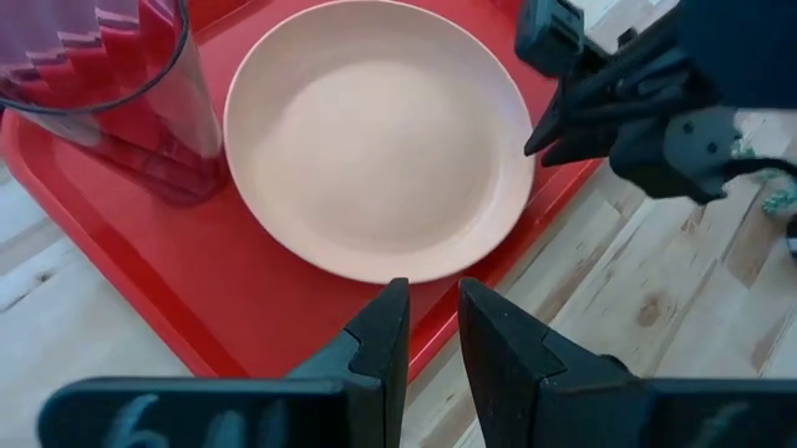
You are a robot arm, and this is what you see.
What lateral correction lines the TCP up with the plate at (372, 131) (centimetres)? left by 3.6 cm
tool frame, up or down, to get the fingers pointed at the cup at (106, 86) up
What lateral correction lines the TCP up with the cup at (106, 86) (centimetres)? left by 17.4 cm
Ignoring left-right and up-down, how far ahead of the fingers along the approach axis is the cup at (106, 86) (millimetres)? 137 mm
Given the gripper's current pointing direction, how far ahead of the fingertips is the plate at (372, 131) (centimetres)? 26.4 cm
